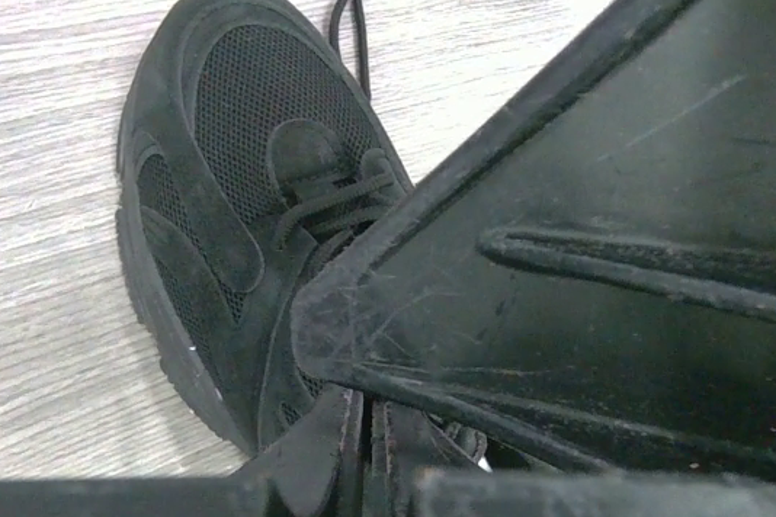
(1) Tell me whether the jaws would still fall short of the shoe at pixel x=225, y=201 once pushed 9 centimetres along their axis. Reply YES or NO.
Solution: NO.
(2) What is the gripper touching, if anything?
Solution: Apparently a black shoe
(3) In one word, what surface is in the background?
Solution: Wood-grain
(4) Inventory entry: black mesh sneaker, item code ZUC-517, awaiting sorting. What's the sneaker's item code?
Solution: ZUC-517
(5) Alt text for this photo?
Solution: Black sneaker beneath a robot gripper
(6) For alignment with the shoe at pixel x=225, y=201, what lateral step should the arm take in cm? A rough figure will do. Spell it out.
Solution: Left four centimetres.
